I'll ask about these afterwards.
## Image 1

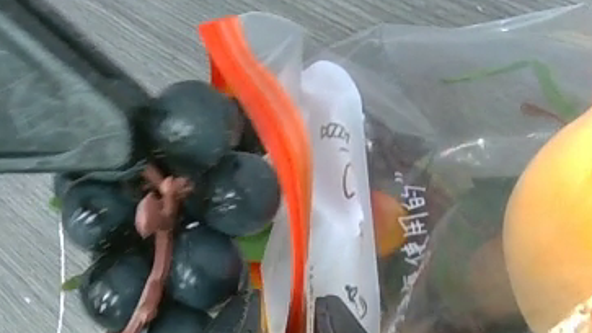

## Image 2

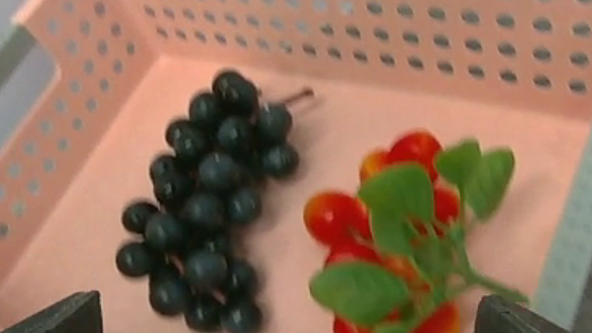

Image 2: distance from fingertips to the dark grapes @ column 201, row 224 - 14 cm
